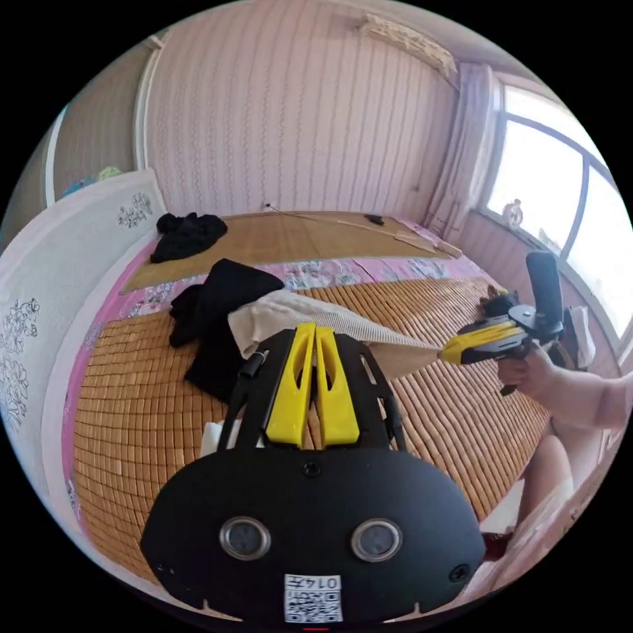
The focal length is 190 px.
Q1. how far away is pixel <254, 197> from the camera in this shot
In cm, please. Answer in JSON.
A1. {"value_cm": 119.8}

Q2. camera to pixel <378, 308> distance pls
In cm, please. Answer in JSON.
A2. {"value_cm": 57.5}

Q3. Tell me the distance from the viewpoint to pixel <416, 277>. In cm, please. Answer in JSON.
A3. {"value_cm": 75.0}

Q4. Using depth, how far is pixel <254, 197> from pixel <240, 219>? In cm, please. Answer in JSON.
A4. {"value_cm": 25.9}

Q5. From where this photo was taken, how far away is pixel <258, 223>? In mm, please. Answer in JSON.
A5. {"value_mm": 1079}

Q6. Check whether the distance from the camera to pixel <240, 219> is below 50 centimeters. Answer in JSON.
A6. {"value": false}

